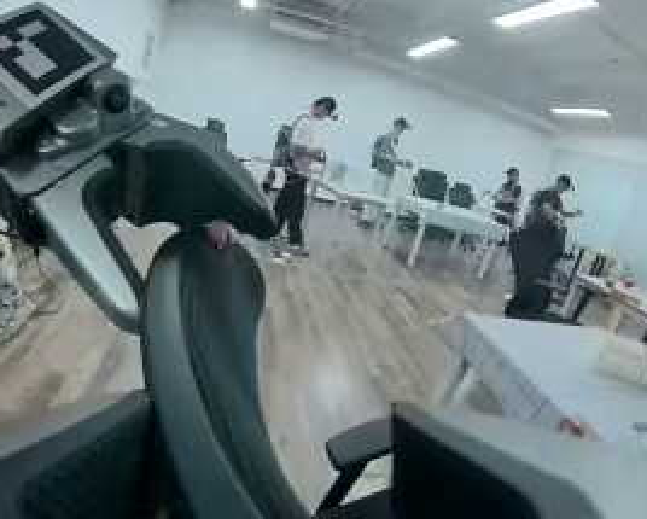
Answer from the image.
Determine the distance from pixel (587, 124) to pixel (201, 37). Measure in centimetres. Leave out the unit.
720.0

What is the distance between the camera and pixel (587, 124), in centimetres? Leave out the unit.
597.4

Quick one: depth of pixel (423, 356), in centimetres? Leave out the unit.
247.8

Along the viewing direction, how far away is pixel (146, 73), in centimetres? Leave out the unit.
485.9

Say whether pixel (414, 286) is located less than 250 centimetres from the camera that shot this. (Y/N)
N.

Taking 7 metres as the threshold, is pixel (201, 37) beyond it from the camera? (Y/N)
N.

